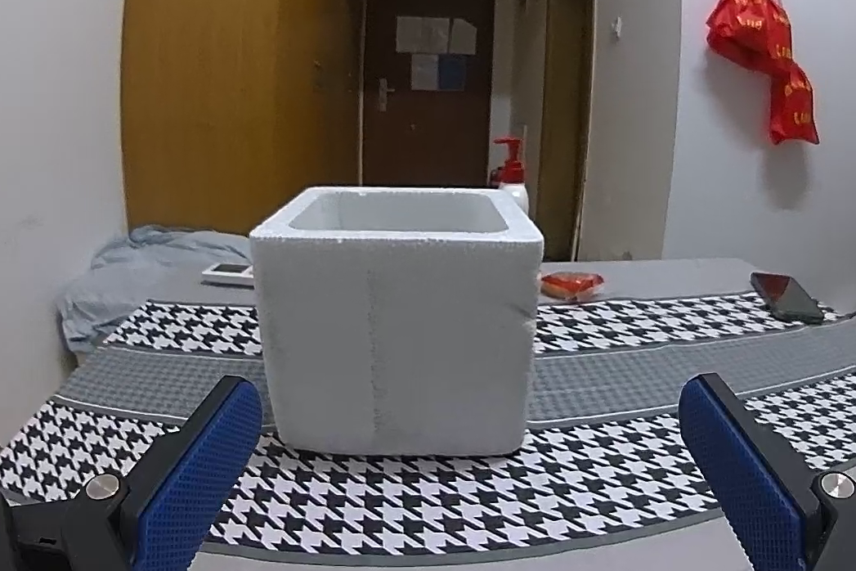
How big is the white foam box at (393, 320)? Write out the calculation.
Real size ≈ 17.3 cm
Endpoints: (260, 319), (534, 323)
Apparent size = sqrt((534 - 260)^2 + (323 - 319)^2) = 274 px
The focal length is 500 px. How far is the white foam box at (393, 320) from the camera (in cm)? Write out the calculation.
Distance from the camera = focal length * real size / apparent size = 500 * 17.3 / 274 = 31.6 cm
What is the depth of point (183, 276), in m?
0.642
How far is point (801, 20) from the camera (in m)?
1.458
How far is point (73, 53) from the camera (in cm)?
106.2
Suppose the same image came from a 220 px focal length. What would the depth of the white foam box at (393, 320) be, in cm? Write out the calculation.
Distance from the camera = focal length * real size / apparent size = 220 * 17.3 / 274 = 13.9 cm
